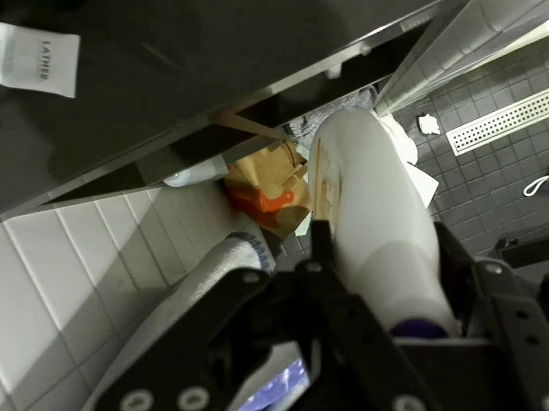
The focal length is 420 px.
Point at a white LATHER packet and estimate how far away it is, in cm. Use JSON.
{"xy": [38, 60], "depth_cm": 32.2}
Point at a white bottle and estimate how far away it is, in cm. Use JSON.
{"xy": [381, 188], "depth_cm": 15.7}
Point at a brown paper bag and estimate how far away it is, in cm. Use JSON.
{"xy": [267, 188], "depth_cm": 98.6}
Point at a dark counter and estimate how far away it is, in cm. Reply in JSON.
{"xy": [196, 67], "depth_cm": 31.9}
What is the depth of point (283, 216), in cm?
100.3
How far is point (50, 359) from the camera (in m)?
0.383
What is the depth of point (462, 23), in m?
0.365
